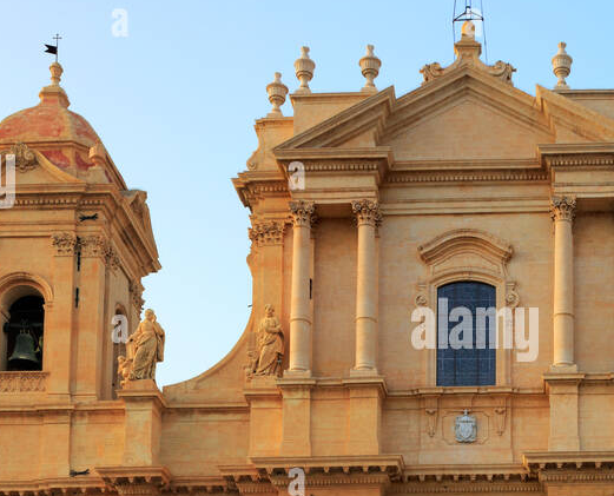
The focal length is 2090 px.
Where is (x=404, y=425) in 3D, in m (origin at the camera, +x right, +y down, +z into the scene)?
(1.94, 3.54, 41.55)

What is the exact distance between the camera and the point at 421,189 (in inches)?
1693

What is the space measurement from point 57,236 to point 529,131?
10.2 metres

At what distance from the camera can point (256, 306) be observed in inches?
1724

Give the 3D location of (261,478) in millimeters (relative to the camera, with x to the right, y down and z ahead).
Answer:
(-914, 4550, 41246)

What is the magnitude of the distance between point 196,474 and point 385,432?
12.9ft

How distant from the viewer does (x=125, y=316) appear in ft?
154

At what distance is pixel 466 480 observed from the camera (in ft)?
134

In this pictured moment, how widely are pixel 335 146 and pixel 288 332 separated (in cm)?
389

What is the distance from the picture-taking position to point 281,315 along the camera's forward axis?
4321cm

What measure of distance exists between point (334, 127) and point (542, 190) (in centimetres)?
442

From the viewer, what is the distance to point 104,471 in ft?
137

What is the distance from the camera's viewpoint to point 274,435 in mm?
41751

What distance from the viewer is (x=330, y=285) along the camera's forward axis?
140 feet

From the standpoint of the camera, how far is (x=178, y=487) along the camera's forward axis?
42.0 metres

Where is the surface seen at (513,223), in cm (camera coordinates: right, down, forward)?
(420, -51, 4261)

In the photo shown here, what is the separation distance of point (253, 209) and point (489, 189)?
201 inches

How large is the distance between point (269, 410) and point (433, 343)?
3.56 meters
